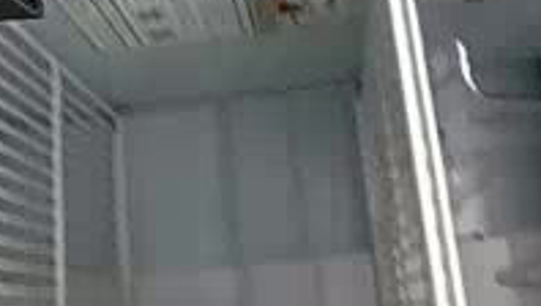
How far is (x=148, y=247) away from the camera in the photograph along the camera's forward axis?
0.670 meters

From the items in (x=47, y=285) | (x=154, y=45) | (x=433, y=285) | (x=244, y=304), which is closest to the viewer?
(x=433, y=285)

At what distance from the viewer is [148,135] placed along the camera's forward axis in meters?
0.695

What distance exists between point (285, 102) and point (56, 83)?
0.260 metres

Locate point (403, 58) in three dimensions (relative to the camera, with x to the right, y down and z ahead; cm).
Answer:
(7.0, -5.0, 32.1)

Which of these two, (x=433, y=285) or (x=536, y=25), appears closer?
(x=433, y=285)

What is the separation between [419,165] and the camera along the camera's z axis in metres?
0.305

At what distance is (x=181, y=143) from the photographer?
0.690 metres

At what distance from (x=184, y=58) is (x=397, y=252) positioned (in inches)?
10.74

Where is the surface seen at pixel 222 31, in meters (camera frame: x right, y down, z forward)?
(-0.043, -0.107, 0.535)

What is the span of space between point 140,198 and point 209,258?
107 mm

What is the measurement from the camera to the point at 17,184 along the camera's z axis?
454 mm

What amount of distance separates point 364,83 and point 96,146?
0.955 ft

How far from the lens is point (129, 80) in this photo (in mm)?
614

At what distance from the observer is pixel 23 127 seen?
48.2cm

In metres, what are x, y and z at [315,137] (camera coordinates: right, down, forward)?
(0.051, -0.016, 0.677)

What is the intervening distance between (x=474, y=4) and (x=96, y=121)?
396mm

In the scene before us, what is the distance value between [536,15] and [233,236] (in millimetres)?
378

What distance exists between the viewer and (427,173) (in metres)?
0.305

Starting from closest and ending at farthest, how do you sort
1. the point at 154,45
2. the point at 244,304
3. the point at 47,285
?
the point at 47,285, the point at 154,45, the point at 244,304

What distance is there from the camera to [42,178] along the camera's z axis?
0.491 m

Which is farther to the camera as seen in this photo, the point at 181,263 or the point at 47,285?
the point at 181,263

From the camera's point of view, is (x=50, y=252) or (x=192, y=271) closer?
(x=50, y=252)
